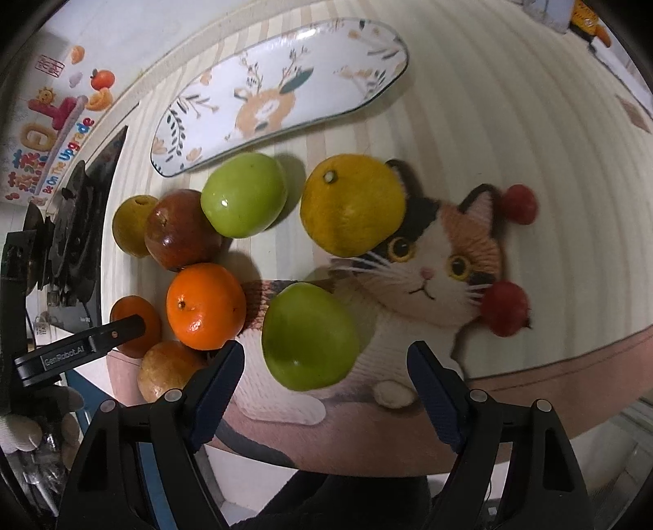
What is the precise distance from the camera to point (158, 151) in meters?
0.21

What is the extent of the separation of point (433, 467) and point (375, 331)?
0.12m

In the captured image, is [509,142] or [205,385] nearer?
[205,385]

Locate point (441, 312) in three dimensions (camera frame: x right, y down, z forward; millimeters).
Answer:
(72, 22, 143)

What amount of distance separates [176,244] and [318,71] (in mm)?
193

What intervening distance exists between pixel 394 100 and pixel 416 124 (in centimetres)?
3.0

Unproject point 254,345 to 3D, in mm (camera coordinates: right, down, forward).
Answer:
(-54, 52, 182)

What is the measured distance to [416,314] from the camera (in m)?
0.15

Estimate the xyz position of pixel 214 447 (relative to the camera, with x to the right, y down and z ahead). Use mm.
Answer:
(-109, 169, 191)

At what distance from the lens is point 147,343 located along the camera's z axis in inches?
7.62

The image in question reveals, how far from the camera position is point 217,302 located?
14.9 cm

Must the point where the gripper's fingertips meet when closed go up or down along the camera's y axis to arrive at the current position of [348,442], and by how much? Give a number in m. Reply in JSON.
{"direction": "down", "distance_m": 0.084}

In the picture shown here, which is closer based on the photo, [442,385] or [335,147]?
[442,385]

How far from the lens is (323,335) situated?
12.2cm

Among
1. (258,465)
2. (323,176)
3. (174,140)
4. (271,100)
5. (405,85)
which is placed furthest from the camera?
(258,465)

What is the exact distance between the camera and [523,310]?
0.11 meters

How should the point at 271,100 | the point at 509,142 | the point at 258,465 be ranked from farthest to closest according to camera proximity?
1. the point at 258,465
2. the point at 271,100
3. the point at 509,142

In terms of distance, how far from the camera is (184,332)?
14.8cm

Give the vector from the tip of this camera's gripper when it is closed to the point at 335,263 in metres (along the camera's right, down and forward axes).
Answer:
(0.006, -0.045, 0.037)

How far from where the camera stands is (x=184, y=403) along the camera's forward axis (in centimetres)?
6.6

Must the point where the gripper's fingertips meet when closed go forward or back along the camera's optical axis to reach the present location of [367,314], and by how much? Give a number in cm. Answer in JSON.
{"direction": "forward", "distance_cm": 2.8}

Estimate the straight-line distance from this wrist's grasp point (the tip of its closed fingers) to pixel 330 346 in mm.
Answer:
8

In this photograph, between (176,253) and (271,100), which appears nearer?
(176,253)

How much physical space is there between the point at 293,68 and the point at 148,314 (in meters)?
0.28

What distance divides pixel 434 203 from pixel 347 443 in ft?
0.58

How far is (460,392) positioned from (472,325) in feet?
0.28

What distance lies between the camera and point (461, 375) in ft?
0.44
